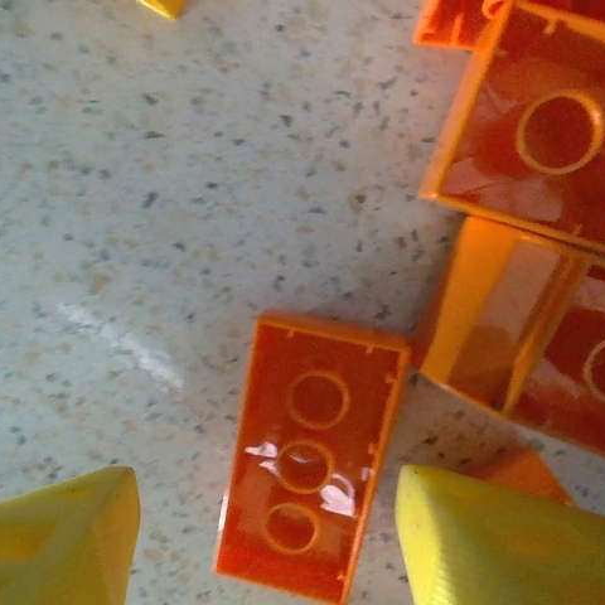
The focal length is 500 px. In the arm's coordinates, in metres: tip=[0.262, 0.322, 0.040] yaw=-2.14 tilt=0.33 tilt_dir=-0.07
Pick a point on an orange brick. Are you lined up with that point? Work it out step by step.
Orange brick: pixel (314, 460)
Where the gripper would land: (277, 452)
Error right in the image: about 0.008 m
Error up in the image: about -0.002 m
Image right, in the arm's axes = (cos(yaw), sin(yaw)) = (cos(-2.14), sin(-2.14)) = (-0.539, -0.842)
Image up, in the arm's axes = (-sin(yaw), cos(yaw)) = (0.842, -0.539)
Move = error right * image right + error up * image up = 0.008 * (-0.539, -0.842) + (-0.002) * (0.842, -0.539) = (-0.006, -0.006) m
New position = tip + move = (0.262, 0.322) + (-0.006, -0.006) = (0.256, 0.316) m
Distance to move = sqrt((-0.006)^2 + (-0.006)^2) = 0.008 m
Lined up (within 0.02 m)? 0.008 < 0.02, so yes
